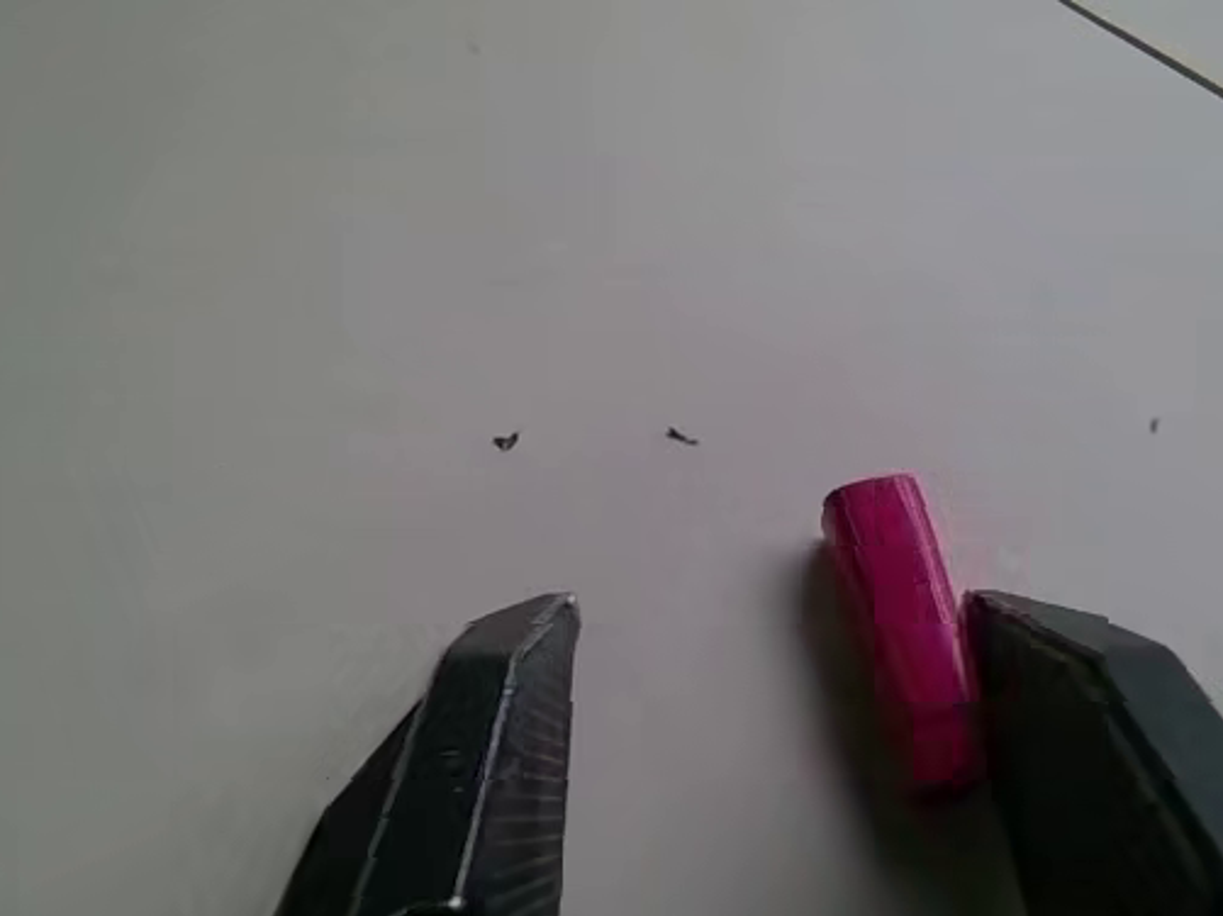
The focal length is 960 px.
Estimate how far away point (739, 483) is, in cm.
11.9
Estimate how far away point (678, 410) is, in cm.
12.6
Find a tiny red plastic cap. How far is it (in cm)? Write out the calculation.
Location: (902, 624)
Edges: (863, 481), (962, 789)
Size in pixels = √((962 - 863)² + (789 - 481)²) = 324 px
True size ≈ 3.5 cm
Distance from the camera = focal length × true size / size in pixels = 960 × 3.5 / 324 = 10.4 cm
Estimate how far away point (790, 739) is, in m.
0.100
